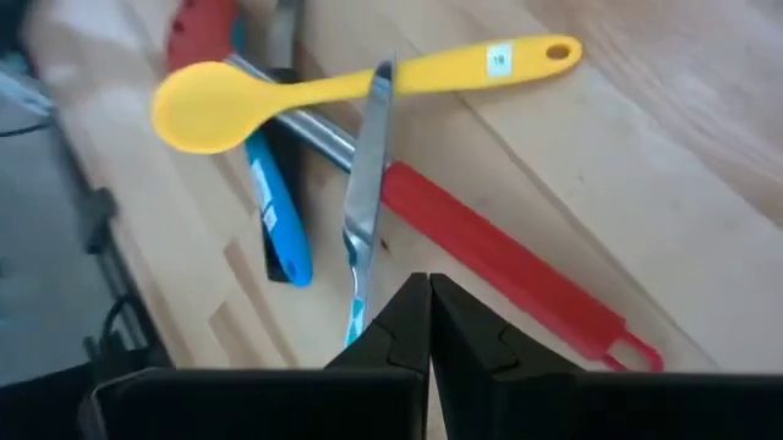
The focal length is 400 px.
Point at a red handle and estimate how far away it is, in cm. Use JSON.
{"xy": [540, 291], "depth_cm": 15.7}
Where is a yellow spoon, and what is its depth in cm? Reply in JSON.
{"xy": [213, 103], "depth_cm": 19.3}
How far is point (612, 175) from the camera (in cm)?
15.5
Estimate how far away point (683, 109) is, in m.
0.144
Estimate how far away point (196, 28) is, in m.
0.222
